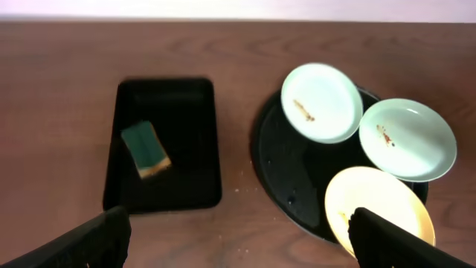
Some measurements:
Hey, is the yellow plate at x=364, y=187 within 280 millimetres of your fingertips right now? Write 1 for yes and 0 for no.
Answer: 0
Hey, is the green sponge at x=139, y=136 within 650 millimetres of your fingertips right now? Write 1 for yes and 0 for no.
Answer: 1
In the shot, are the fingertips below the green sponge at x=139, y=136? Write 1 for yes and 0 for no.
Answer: 1
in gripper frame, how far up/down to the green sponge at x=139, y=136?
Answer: down 124 millimetres
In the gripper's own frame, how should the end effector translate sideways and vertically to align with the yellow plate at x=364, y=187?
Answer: right 242 millimetres, down 223 millimetres
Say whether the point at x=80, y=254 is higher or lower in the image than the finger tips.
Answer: lower
